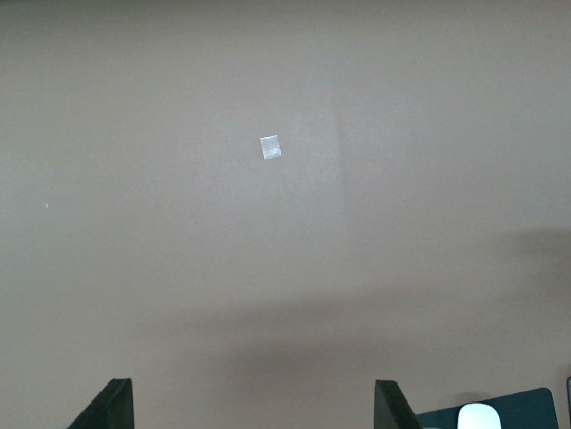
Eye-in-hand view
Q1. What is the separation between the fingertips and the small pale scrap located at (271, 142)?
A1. 436mm

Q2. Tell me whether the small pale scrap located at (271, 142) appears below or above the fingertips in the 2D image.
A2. above

